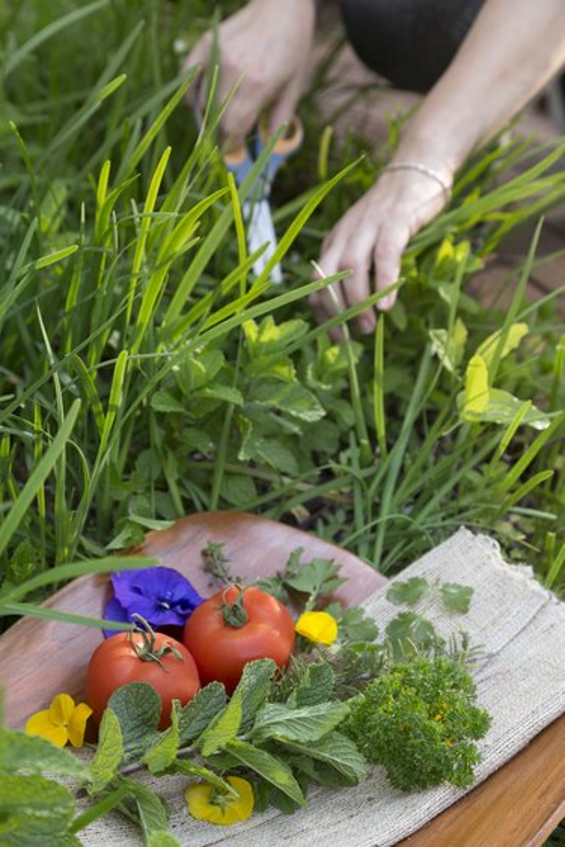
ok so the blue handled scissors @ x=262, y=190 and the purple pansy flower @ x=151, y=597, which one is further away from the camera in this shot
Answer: The blue handled scissors, by depth.
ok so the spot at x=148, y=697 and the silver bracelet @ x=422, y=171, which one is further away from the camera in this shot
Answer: The silver bracelet @ x=422, y=171, by depth.
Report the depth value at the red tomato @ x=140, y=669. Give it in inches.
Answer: It's roughly 48.8 inches from the lens.
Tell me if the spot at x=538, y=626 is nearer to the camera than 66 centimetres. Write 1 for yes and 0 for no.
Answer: 0
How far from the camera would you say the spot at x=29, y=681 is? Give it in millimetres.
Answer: About 1270 millimetres.
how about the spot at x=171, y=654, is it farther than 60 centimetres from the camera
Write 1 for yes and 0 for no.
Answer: 1
